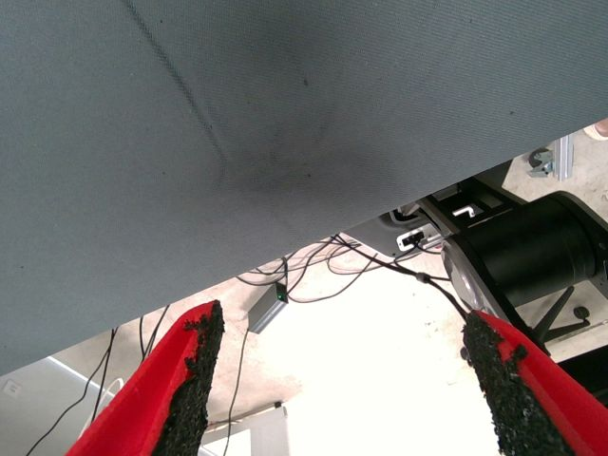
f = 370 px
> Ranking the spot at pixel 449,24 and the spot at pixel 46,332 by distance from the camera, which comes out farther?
The spot at pixel 46,332.
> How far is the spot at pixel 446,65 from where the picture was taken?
16.4 centimetres.
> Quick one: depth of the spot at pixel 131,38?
13.7 centimetres.
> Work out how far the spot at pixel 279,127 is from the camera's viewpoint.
16.8 centimetres.
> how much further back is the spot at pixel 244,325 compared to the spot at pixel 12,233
133.4 centimetres.
